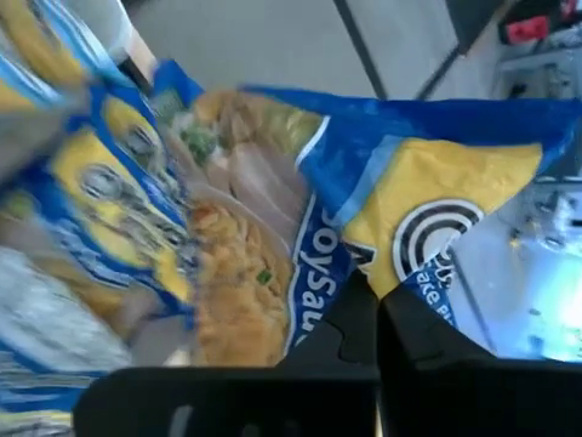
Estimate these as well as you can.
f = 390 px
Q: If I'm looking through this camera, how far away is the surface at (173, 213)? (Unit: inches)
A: About 10.2 inches.
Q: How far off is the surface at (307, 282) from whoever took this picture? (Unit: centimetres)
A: About 11.4 centimetres.
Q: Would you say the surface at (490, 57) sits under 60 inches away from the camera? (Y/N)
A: N.
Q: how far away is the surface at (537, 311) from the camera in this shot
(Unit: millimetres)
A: About 3344 millimetres.
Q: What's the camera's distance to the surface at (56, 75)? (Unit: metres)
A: About 0.204 metres.
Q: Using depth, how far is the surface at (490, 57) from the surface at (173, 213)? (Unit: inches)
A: About 109.7 inches.
